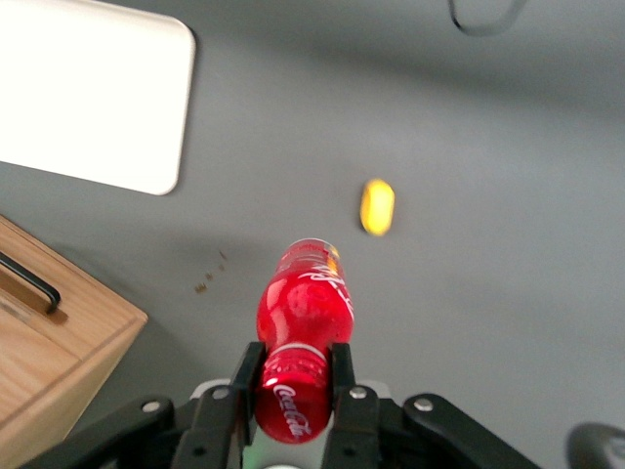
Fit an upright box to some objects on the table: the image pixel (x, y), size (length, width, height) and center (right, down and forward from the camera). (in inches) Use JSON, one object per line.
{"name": "yellow oval object", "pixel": [377, 204], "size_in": [3.4, 1.9, 1.8], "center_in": [4.0, -1.7, 23.4]}

